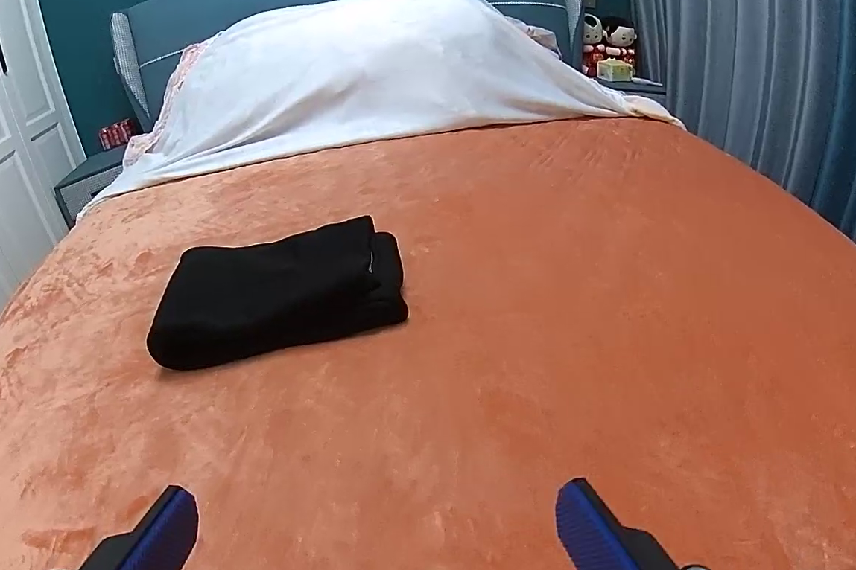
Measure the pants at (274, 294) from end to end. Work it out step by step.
Physical size ~ 29.5 cm
Edges: (153, 317), (403, 270)
Apparent size = sqrt((403 - 153)**2 + (317 - 270)**2) = 254 px
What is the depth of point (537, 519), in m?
0.303
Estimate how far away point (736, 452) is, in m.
0.300
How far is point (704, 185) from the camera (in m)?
0.683
